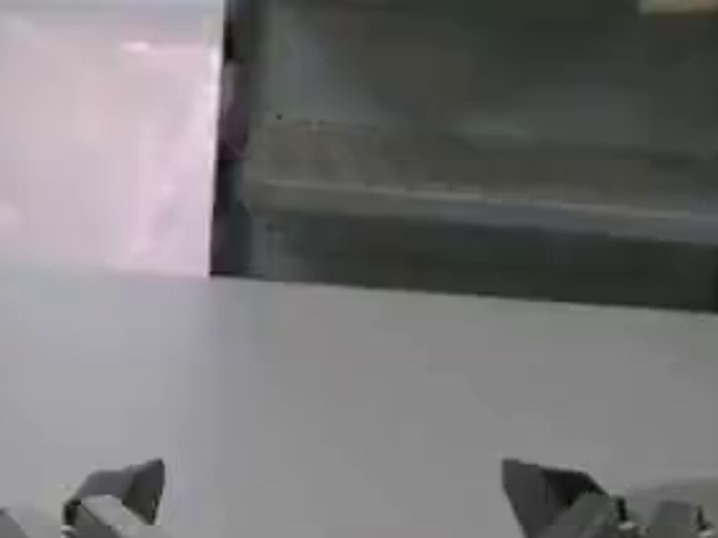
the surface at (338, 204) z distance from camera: 1.13 meters
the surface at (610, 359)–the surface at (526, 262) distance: 1.03 meters
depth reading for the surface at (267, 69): 1.44 meters
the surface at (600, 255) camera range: 1.56 meters
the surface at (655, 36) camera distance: 1.48 meters
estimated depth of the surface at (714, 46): 1.49 meters
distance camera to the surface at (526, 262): 1.55 meters
